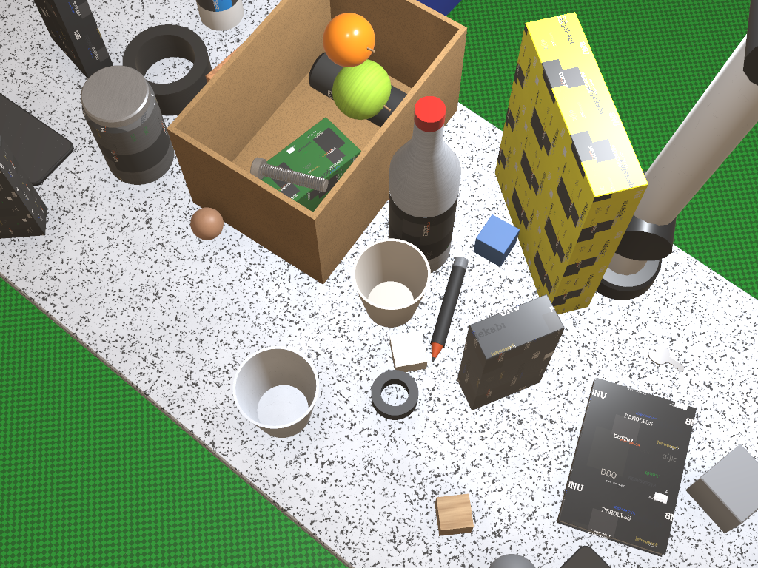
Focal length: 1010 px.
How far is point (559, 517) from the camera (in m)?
1.097
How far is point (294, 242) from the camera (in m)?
1.162
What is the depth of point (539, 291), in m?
1.207
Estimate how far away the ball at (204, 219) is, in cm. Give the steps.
True size ≈ 3.7 cm
Edge pixels: (199, 209), (213, 237)
Size in pixels = √((213 - 199)² + (237 - 209)²) = 31 px
Depth = focal length · true size / size in pixels = 1010 · 3.7 / 31 = 120.5 cm
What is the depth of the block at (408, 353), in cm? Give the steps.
True size ≈ 4.3 cm
Edge pixels: (404, 334), (412, 371)
Size in pixels = √((412 - 404)² + (371 - 334)²) = 38 px
Depth = focal length · true size / size in pixels = 1010 · 4.3 / 38 = 114.3 cm
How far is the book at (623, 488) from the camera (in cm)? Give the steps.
True size ≈ 17.2 cm
Edge pixels: (610, 540), (648, 393)
Size in pixels = √((648 - 610)² + (540 - 393)²) = 152 px
Depth = focal length · true size / size in pixels = 1010 · 17.2 / 152 = 114.3 cm
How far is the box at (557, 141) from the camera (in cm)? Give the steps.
True size ≈ 26.5 cm
Edge pixels: (522, 40), (604, 272)
Size in pixels = √((604 - 522)² + (272 - 40)²) = 246 px
Depth = focal length · true size / size in pixels = 1010 · 26.5 / 246 = 108.8 cm
